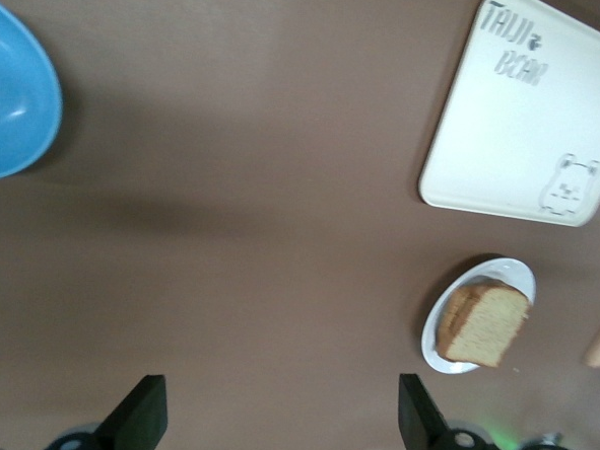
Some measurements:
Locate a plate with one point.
[519, 274]
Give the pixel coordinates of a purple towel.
not in this picture
